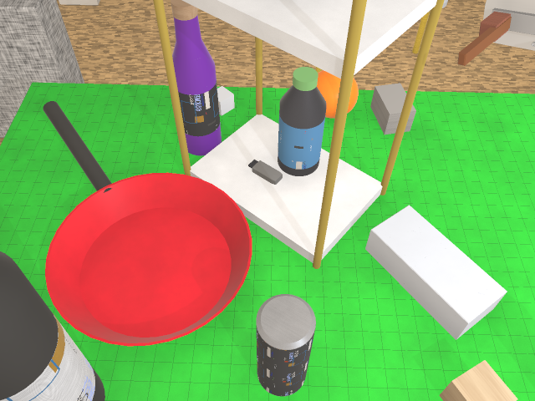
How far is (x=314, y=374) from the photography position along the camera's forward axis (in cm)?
54.2

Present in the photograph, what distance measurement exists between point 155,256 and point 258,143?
228 millimetres

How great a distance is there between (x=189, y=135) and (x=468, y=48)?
1.287 feet

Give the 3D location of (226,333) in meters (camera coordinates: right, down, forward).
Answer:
(-0.046, 0.153, 0.571)

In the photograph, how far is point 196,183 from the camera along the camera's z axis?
65.8 cm

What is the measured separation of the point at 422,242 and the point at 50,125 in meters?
0.583

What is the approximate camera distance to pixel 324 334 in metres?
0.571

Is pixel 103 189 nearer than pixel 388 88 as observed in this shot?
Yes

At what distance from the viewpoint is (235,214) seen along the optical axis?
63.0 cm

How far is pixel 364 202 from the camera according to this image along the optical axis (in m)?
0.669

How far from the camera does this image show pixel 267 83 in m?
2.114

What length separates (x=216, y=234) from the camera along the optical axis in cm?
65.2

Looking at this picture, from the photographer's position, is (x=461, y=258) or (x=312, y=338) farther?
(x=461, y=258)

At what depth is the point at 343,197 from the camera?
2.212 ft

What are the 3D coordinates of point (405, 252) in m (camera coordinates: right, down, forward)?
(0.163, 0.062, 0.588)

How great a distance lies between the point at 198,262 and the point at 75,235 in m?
0.157

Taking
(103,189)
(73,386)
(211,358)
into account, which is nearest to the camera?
(73,386)
